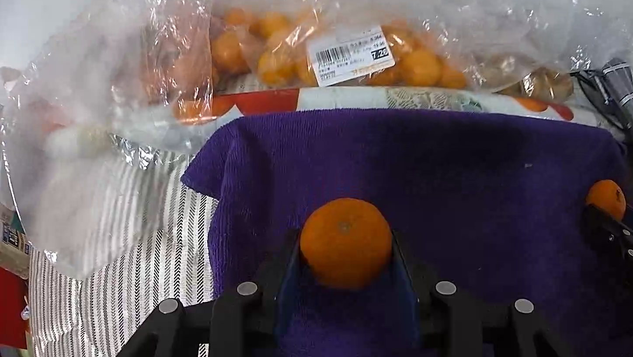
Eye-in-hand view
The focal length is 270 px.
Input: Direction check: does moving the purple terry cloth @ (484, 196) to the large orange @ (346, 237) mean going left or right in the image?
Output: left
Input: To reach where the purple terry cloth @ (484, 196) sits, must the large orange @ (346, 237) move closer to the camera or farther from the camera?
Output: farther
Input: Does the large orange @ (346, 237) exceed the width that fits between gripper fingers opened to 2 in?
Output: no
